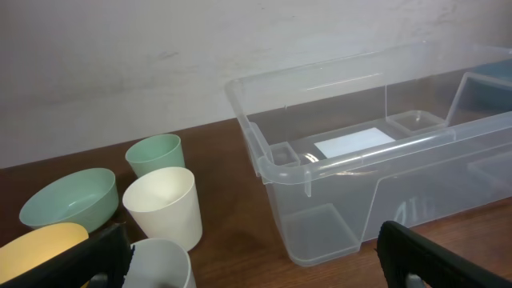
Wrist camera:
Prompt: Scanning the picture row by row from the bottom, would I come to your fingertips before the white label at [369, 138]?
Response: Yes.

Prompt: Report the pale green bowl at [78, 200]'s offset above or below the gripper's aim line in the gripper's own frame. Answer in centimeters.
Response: Down 19.1 centimeters.

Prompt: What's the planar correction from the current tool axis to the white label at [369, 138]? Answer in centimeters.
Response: Right 19.8 centimeters, then down 11.9 centimeters.

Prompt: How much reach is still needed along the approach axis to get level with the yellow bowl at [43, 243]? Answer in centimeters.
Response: About 14.9 centimeters.

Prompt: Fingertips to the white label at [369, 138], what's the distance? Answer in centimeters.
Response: About 41.3 centimeters.

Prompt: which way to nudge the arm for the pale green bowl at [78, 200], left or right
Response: Left.

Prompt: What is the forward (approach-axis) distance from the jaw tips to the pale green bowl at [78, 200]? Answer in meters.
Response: About 0.261 meters.

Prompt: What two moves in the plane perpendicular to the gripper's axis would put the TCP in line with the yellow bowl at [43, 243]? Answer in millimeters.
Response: Left 250 millimeters, then down 166 millimeters.

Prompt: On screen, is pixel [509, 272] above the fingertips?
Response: No.

